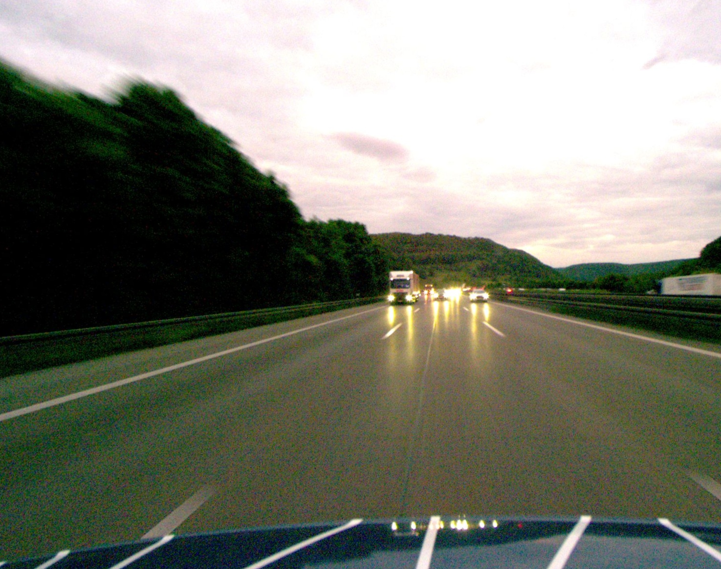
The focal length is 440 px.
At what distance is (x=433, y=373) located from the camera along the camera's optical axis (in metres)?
8.59

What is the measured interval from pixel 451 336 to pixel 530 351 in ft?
14.8

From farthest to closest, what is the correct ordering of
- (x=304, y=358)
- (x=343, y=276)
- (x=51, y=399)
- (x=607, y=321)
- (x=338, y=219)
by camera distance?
(x=338, y=219) > (x=343, y=276) > (x=607, y=321) > (x=304, y=358) > (x=51, y=399)

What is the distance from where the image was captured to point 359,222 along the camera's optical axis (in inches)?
2999

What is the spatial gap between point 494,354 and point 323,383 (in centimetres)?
437

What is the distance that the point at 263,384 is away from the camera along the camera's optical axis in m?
8.54

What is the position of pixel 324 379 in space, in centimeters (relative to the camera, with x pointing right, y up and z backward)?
(-62, -180, -866)

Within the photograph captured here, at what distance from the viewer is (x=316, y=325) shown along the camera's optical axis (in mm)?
22738

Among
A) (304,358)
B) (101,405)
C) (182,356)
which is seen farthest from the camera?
(182,356)

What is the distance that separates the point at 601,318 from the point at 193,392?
1734cm

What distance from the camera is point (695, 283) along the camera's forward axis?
170 feet

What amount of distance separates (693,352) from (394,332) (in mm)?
10230

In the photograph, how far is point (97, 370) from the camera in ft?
36.9

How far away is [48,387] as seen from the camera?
31.3 ft

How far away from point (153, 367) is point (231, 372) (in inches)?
93.9

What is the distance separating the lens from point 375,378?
8.51 m

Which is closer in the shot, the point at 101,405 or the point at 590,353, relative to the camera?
the point at 101,405

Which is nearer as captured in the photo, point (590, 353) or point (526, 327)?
point (590, 353)

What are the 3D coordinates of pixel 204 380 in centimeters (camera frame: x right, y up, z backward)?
(-295, -187, -933)

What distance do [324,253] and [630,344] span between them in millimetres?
45202

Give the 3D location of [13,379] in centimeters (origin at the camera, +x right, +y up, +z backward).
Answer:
(-691, -195, -1040)

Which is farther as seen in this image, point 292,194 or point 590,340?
point 292,194

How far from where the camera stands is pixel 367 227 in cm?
7693
